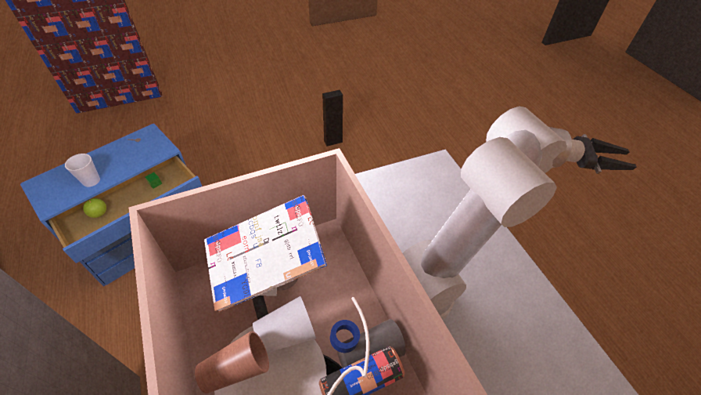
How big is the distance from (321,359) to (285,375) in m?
0.07

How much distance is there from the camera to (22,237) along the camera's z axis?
184.9 cm

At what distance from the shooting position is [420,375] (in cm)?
71.4

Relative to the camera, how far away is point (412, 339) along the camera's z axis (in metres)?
0.69

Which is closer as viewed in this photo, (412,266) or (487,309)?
(412,266)

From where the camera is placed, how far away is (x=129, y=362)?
59.19 inches

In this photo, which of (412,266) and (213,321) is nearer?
(412,266)

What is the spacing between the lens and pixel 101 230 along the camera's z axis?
4.384 feet

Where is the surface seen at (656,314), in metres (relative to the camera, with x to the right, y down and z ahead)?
(1.296, 0.495, 1.679)

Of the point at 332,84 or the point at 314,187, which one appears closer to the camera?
the point at 314,187

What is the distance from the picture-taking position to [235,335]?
2.542 feet

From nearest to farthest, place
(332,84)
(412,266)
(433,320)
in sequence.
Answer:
(433,320) < (412,266) < (332,84)

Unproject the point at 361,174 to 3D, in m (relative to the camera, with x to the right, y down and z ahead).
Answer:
(0.028, -0.062, 1.063)

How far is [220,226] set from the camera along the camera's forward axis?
812 millimetres

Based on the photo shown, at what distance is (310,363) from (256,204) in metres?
0.32

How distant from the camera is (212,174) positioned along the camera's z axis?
2.13 m

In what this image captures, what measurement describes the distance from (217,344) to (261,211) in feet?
0.89

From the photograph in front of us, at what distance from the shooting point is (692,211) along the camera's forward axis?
6.713 ft

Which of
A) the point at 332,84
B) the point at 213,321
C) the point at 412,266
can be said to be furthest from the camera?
the point at 332,84

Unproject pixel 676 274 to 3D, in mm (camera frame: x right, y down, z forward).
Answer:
(1483, 351, 1806)

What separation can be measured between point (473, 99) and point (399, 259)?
2239 millimetres

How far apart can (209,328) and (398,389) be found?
0.38 m

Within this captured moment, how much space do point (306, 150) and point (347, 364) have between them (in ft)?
5.63
